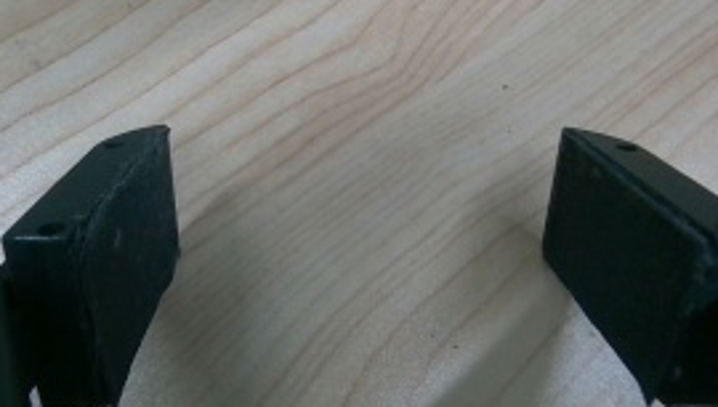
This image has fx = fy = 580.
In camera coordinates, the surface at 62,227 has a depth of 64 mm.
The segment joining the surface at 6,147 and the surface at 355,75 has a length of 72 mm.
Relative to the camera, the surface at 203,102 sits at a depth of 118 mm.
